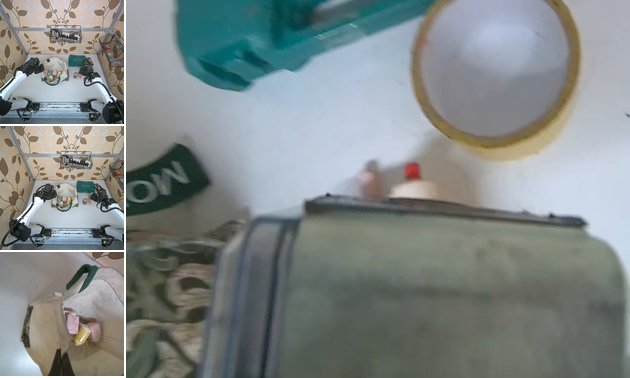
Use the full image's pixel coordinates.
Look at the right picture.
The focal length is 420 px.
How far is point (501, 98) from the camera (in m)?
0.262
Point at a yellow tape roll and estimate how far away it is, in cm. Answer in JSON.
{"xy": [495, 65], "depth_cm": 26.8}
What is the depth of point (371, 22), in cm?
26.4
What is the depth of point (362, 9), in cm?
26.0
